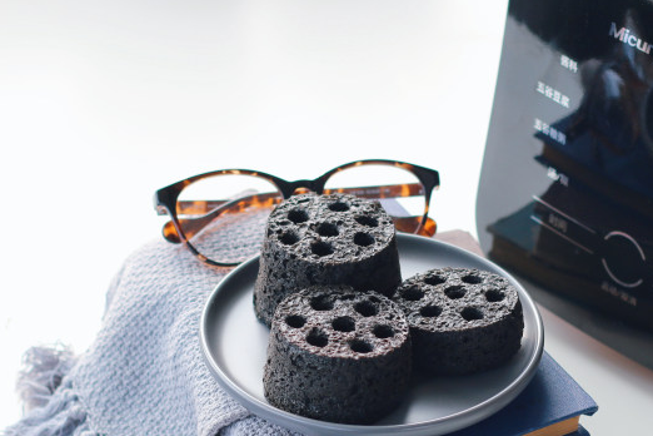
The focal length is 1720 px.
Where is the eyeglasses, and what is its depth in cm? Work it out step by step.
Position in the image: (252, 197)
Endpoints: (161, 214), (437, 184)
Size in pixels = sqrt((437 - 161)^2 + (214 - 184)^2) = 278 px
Physical size ≈ 14.7 cm
Depth = focal length * physical size / size in pixels = 1720 * 14.7 / 278 = 90.9 cm
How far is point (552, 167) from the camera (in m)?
0.90
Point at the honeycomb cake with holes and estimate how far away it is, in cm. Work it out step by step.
Position in the image: (325, 248)
Endpoints: (259, 266), (394, 232)
Size in pixels = sqrt((394 - 259)^2 + (266 - 232)^2) = 139 px
Physical size ≈ 6.2 cm
Depth = focal length * physical size / size in pixels = 1720 * 6.2 / 139 = 76.7 cm
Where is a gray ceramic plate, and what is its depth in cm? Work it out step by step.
Position in the image: (425, 395)
Endpoints: (203, 345), (536, 367)
Size in pixels = sqrt((536 - 203)^2 + (367 - 345)^2) = 334 px
Physical size ≈ 14.8 cm
Depth = focal length * physical size / size in pixels = 1720 * 14.8 / 334 = 76.2 cm
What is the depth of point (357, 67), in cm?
116.7
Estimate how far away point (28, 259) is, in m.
0.98
